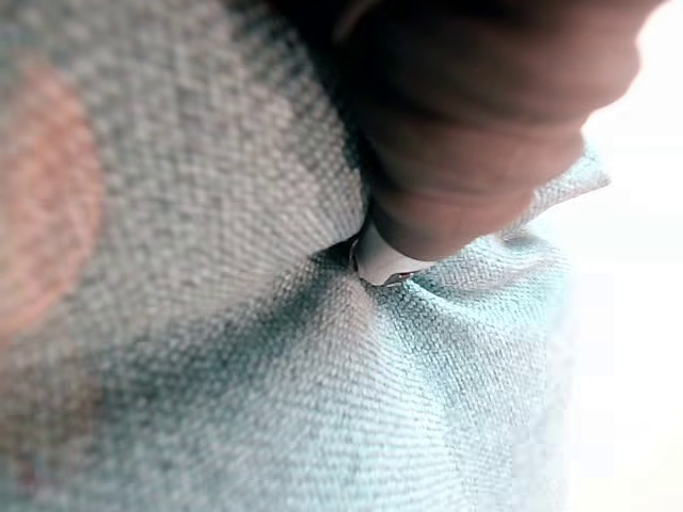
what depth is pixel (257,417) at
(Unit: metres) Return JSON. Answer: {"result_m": 0.071}
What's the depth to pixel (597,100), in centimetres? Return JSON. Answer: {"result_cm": 5.4}
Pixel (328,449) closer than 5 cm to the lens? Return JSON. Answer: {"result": false}
